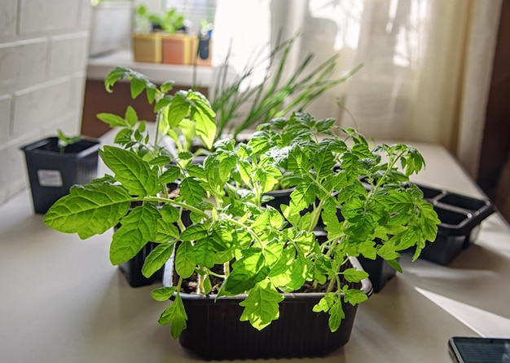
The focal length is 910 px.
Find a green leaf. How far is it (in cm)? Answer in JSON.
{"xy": [89, 209], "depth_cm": 68.8}
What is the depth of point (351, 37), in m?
1.434
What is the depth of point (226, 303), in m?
0.771
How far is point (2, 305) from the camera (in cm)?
85.4
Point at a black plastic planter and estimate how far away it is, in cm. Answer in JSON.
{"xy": [270, 340], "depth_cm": 79.1}
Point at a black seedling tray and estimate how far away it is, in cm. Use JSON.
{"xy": [454, 223], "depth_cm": 103.7}
